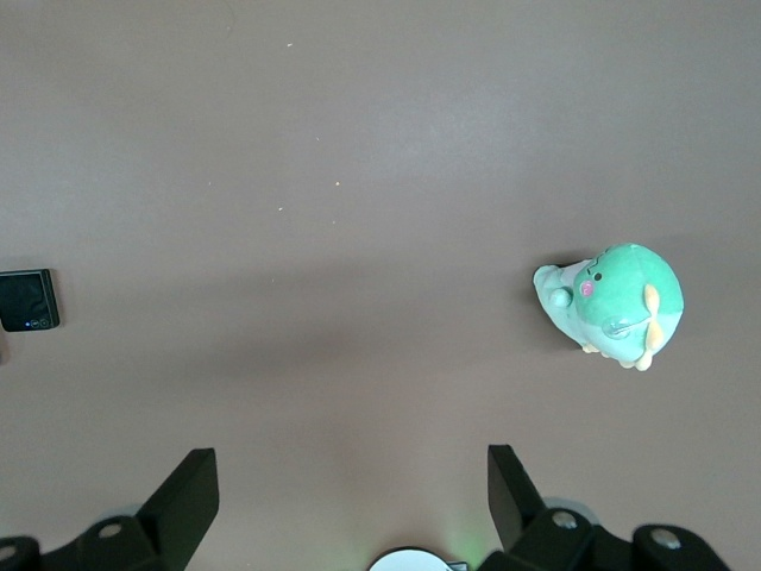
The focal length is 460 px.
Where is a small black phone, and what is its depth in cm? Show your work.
Pixel: (27, 297)
Opposite edges: (26, 270), (30, 329)
Span in the image = sqrt((30 - 26)^2 + (329 - 270)^2) = 59 px
Actual span ≈ 8.4 cm
Depth = focal length * actual span / span in the image = 460 * 8.4 / 59 = 65.5 cm
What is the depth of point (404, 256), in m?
0.62
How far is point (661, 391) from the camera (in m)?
0.65
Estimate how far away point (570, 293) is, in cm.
53.9
